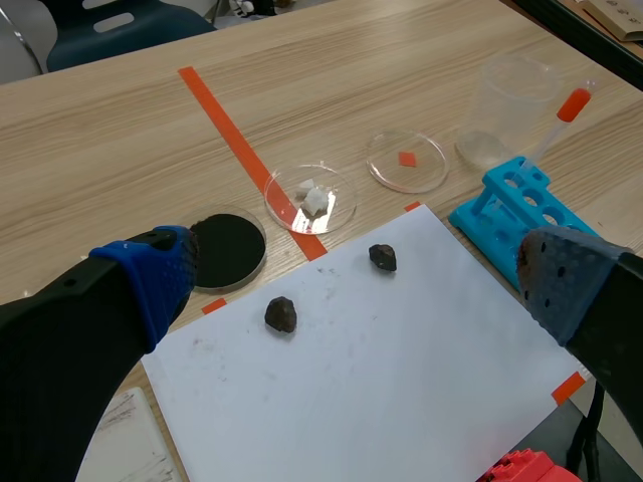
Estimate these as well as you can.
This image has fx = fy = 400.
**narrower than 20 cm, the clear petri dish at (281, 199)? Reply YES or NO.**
YES

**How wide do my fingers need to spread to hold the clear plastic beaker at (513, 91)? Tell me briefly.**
The clear plastic beaker at (513, 91): about 6.6 cm.

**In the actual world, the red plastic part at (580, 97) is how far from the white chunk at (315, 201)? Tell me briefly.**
That's roughly 22.6 cm.

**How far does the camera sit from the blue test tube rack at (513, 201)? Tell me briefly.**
32.4 cm, roughly.

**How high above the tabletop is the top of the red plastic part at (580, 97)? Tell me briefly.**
It reaches 15.8 cm.

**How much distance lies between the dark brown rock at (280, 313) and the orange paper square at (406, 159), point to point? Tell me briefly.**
They're about 23.7 cm apart.

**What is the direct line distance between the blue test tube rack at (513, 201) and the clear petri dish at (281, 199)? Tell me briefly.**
That's roughly 21.3 cm.

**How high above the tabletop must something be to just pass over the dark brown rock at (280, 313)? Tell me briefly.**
Its top is 1.9 cm up.

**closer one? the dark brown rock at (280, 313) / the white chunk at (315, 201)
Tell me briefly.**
The dark brown rock, it seems.

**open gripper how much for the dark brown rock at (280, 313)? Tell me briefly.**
Around 2.5 cm, I'd say.

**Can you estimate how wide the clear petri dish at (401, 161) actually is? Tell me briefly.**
Maybe 9.3 cm.

